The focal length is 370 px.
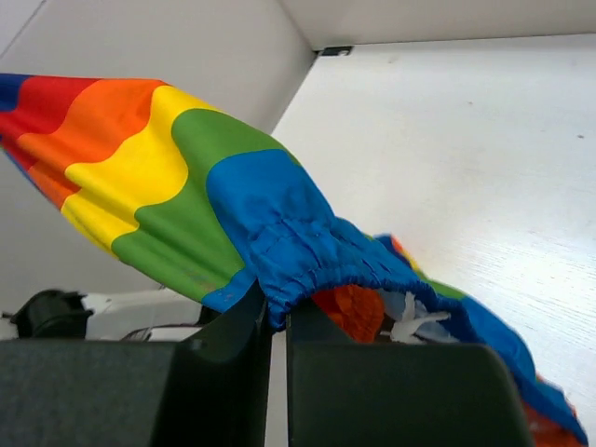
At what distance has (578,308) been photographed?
49.2 centimetres

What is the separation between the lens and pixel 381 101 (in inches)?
33.31

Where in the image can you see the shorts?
[289, 251]

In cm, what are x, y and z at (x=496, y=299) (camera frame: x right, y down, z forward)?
(30.2, 10.7, 55.1)

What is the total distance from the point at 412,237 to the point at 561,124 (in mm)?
305

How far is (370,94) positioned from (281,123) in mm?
265

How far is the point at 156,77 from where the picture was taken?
2.721 ft

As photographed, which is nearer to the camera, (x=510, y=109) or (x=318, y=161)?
(x=510, y=109)

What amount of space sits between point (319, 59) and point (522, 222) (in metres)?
0.73

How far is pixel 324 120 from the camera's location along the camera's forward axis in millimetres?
926

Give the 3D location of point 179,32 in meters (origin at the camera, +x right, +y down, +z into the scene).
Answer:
(-0.273, -0.452, 0.829)

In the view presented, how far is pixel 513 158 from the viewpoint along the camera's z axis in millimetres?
622

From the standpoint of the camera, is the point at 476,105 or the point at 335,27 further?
the point at 335,27

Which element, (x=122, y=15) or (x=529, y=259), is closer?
(x=529, y=259)

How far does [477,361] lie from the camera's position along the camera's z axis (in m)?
0.03

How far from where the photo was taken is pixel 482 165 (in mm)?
648

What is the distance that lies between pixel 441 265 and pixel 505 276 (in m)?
0.10

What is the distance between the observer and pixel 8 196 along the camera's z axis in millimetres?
627
